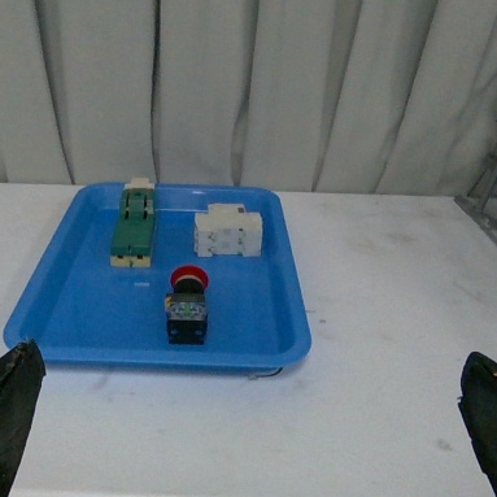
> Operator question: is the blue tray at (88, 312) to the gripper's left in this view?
yep
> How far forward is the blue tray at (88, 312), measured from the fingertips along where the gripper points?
33.3 cm
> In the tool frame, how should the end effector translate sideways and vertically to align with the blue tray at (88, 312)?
11.6 cm to the left, then 25.2 cm down
